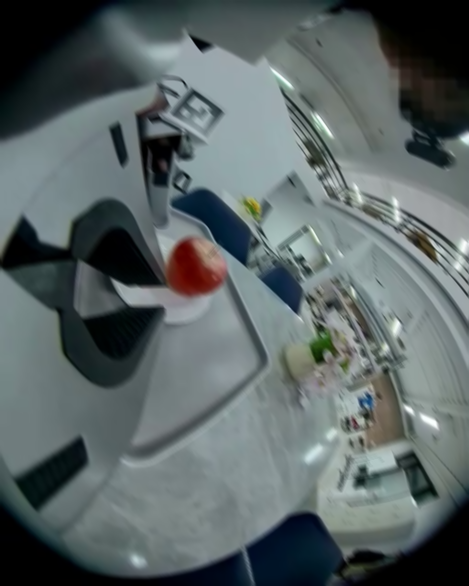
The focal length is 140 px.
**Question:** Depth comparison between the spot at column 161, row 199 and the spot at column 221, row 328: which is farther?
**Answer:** spot at column 221, row 328

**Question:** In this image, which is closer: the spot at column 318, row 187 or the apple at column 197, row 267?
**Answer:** apple at column 197, row 267

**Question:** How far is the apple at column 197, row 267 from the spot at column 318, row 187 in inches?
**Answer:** 188.9

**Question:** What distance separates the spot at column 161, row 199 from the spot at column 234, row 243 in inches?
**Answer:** 16.1

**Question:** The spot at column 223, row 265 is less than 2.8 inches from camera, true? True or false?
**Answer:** false

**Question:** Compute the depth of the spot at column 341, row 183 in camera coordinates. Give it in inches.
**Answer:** 112.6

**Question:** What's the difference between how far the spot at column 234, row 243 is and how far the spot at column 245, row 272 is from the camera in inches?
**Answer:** 3.0

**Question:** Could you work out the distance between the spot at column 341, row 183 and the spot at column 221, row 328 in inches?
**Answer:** 214.0

